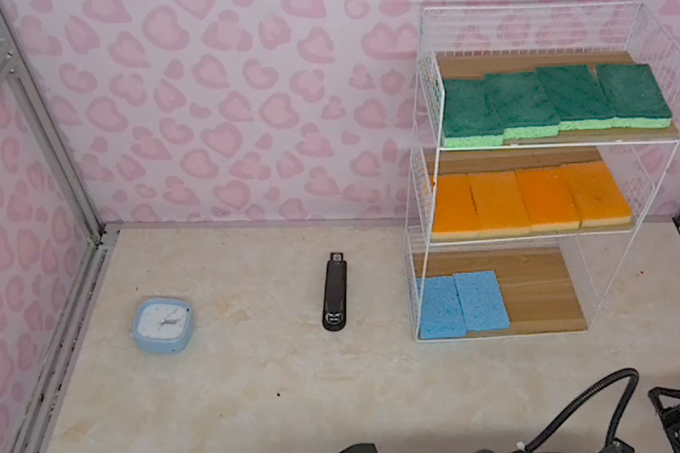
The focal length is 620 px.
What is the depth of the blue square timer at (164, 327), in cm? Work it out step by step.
Edge pixels: (132, 327), (195, 327)
True size ≈ 10.5 cm
Apparent size = 195 − 132 = 63 px
Depth = focal length × true size ÷ apparent size = 620 × 10.5 ÷ 63 = 103.3 cm
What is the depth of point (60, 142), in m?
1.10
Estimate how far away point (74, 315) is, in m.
1.14
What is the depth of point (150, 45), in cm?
97.9
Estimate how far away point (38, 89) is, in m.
1.02
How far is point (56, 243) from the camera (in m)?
1.14
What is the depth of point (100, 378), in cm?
102.0
